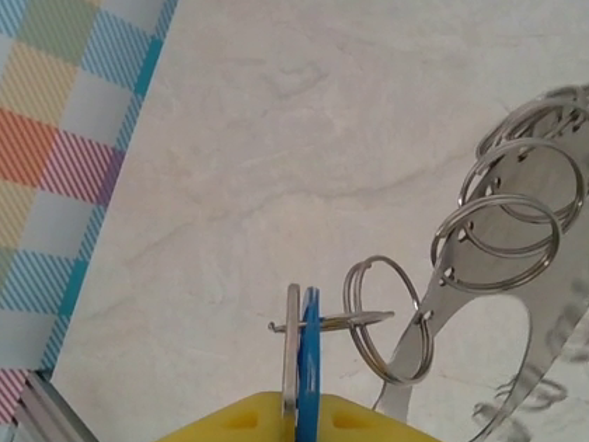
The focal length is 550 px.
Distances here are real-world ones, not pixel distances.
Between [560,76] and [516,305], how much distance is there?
0.160 meters

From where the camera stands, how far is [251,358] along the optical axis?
1.678 feet

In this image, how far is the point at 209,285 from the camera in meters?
0.573

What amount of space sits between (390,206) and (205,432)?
0.383m

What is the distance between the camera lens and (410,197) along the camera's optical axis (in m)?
0.436

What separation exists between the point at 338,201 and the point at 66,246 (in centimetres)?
48.5

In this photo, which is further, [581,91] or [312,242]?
[312,242]

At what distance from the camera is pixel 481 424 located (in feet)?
1.185

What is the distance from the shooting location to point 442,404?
1.252ft

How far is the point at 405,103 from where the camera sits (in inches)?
18.08

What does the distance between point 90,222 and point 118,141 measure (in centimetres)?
12.8

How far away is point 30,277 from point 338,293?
511mm

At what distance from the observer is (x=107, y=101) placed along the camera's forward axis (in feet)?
2.574

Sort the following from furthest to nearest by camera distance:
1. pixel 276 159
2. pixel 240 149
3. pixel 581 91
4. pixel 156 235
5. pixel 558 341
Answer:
pixel 156 235
pixel 240 149
pixel 276 159
pixel 581 91
pixel 558 341

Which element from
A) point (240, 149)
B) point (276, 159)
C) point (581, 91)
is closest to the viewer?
point (581, 91)

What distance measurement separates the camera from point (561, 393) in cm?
33.4

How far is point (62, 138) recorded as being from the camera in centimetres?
75.3

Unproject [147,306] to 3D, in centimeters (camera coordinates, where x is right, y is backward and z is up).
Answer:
(-17.0, -63.8, -9.9)

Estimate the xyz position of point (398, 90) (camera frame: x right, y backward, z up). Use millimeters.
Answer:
(89, -468, 111)

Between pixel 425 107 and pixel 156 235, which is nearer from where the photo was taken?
pixel 425 107

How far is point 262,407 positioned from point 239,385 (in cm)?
44.9

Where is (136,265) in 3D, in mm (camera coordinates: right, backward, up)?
(-193, -673, -55)
